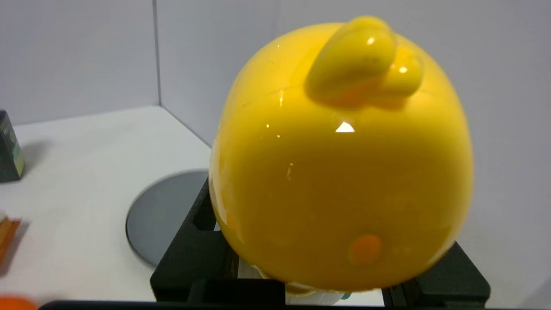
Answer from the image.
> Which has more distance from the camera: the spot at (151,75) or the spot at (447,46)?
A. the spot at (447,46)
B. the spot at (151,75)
B.
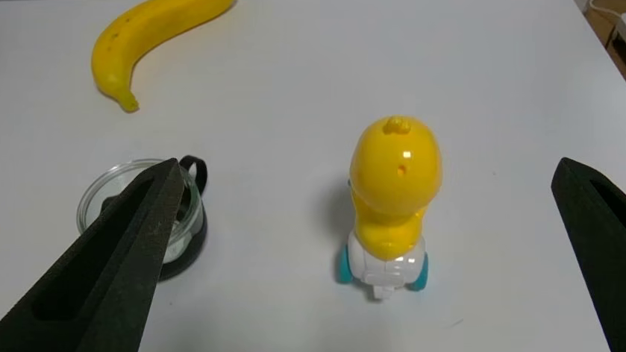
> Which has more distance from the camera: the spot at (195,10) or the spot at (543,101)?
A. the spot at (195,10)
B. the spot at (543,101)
A.
